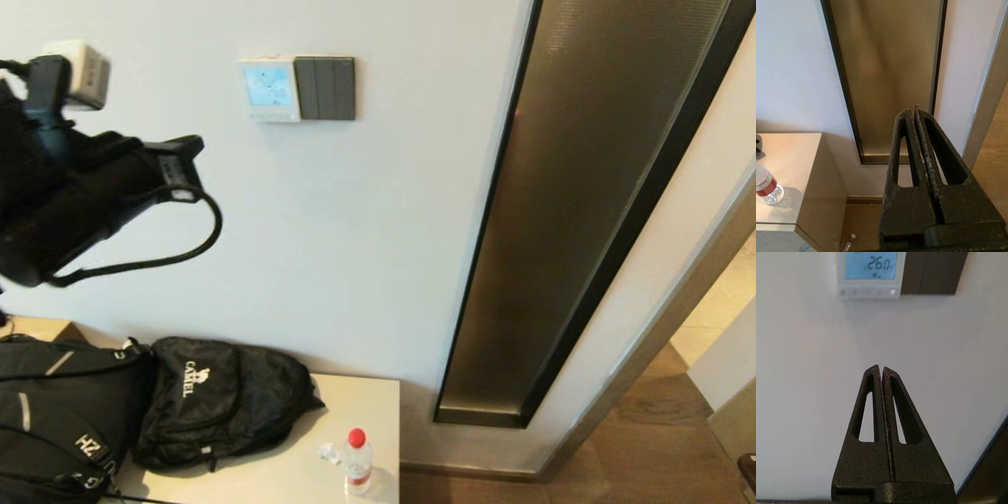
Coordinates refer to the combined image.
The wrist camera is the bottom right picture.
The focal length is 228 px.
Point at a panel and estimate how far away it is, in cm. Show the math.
Location: (871, 275)
Edge pixels: (837, 275), (902, 275)
Span in pixels = 902 - 837 = 65 px
Actual span ≈ 8.1 cm
Depth = focal length · actual span / span in pixels = 228 · 8.1 / 65 = 28.4 cm
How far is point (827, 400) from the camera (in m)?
0.41
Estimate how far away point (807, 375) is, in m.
0.37
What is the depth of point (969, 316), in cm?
35.0
